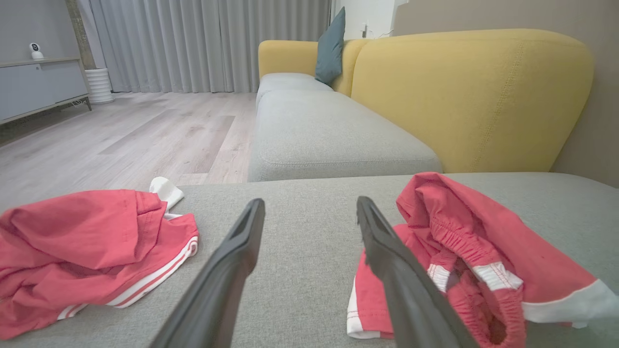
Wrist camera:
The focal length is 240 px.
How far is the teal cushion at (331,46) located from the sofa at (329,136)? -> about 135.6 cm
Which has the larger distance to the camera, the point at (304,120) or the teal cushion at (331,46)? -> the teal cushion at (331,46)
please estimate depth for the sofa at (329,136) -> about 71.1 cm
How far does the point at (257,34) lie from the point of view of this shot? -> about 321.6 cm
